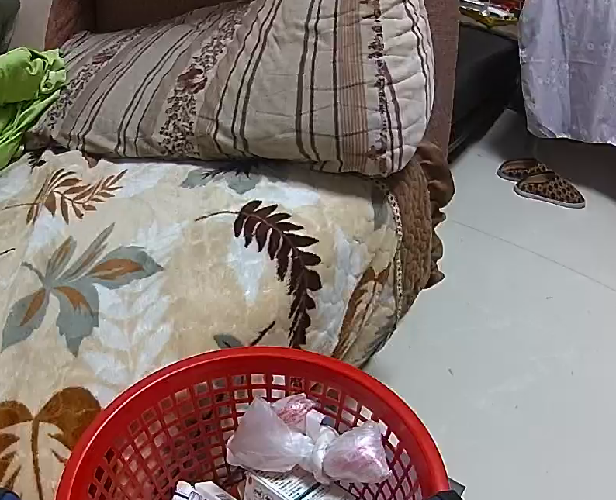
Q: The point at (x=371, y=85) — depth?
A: 468 mm
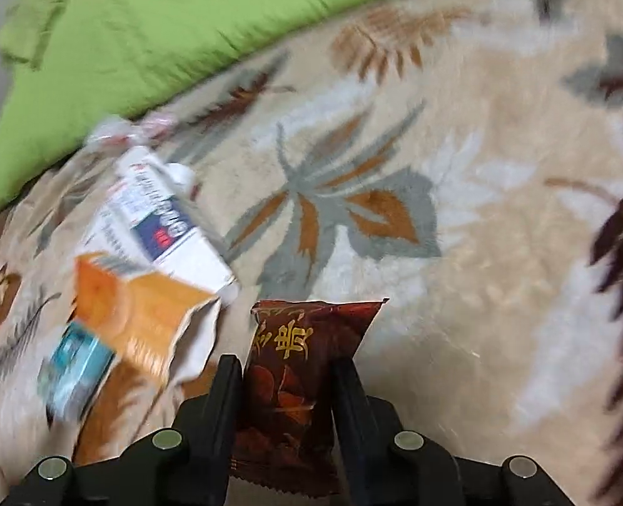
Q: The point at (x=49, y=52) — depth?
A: 442 mm
